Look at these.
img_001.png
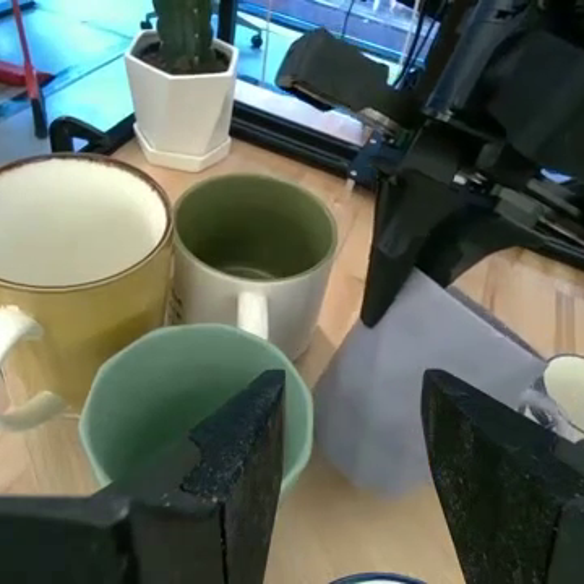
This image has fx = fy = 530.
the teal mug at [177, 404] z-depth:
26 centimeters.
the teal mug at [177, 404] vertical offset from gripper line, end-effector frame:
Down 8 centimeters.
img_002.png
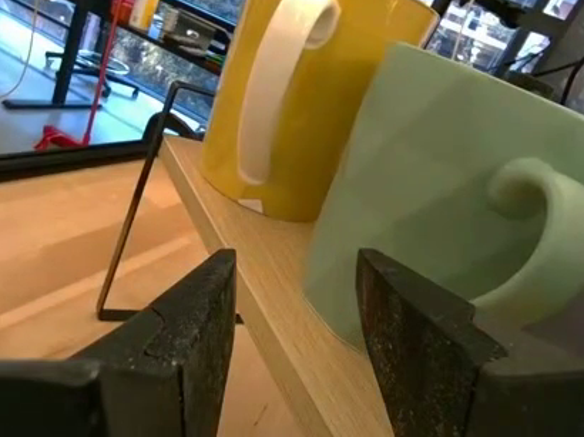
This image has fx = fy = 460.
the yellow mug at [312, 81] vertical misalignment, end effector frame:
Up 3 centimeters.
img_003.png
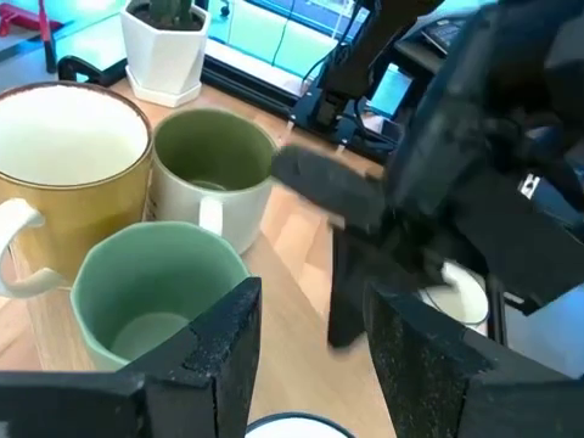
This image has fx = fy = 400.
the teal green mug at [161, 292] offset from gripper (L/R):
Left 9 centimeters.
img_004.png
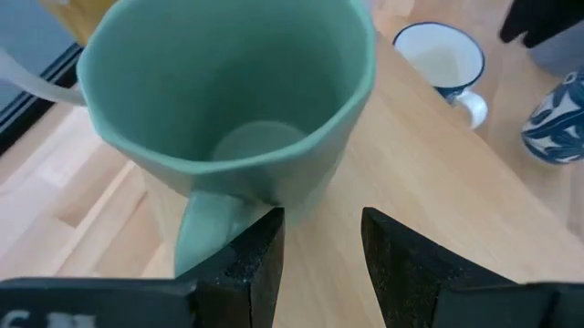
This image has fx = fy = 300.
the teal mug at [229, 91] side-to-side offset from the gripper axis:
Left 4 centimeters.
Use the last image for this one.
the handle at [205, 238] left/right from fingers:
Left 3 centimeters.
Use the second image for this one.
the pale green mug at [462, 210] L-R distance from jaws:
Right 5 centimeters.
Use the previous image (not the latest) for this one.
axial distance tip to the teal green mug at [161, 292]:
14 centimeters.
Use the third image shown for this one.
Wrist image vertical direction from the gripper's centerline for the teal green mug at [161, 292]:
Down.
